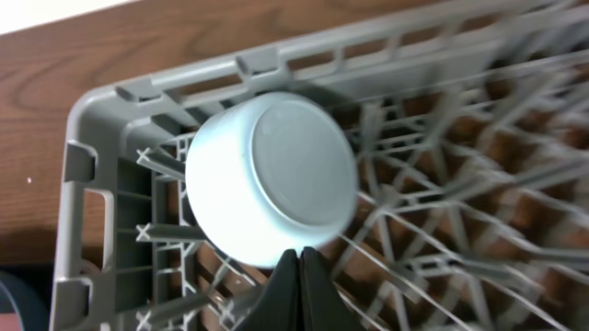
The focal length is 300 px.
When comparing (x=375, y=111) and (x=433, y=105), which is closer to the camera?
(x=375, y=111)

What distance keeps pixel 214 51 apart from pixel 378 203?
0.786 feet

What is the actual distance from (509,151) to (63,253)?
334mm

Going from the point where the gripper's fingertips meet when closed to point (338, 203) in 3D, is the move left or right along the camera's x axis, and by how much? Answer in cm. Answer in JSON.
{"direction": "right", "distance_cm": 3.0}

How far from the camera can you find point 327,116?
20.4 centimetres

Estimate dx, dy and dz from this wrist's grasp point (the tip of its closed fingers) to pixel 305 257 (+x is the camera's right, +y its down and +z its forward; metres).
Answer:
(0.004, -0.008, -0.010)

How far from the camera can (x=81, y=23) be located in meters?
0.385

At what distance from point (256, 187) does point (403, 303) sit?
149 millimetres

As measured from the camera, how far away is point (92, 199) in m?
0.314

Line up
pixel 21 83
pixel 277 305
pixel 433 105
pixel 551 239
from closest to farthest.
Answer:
pixel 277 305, pixel 551 239, pixel 433 105, pixel 21 83

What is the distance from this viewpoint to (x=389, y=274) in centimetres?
22.8

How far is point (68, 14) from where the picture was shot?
0.389 metres

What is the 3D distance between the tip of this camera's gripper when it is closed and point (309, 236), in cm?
8.1

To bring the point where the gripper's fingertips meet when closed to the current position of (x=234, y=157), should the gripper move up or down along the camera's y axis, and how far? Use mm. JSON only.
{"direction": "up", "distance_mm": 38}

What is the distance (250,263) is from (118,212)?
131 millimetres

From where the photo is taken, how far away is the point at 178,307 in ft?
0.672

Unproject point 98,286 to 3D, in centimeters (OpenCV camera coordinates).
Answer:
(-13.5, 8.6, 20.7)

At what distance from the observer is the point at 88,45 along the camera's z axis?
0.373 metres

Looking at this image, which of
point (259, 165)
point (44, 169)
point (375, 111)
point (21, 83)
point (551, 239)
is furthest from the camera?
point (21, 83)

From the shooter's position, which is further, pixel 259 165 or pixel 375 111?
pixel 375 111

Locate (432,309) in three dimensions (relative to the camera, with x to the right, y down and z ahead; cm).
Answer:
(10.2, 10.6, 21.7)

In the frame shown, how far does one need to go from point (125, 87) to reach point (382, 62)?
19.0 centimetres

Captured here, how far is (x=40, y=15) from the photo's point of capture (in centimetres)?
39.0

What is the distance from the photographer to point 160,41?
0.351 meters

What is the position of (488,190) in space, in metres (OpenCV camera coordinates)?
(0.154, 0.021, 0.233)

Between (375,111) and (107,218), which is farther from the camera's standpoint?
(107,218)

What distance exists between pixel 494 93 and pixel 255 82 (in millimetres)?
203
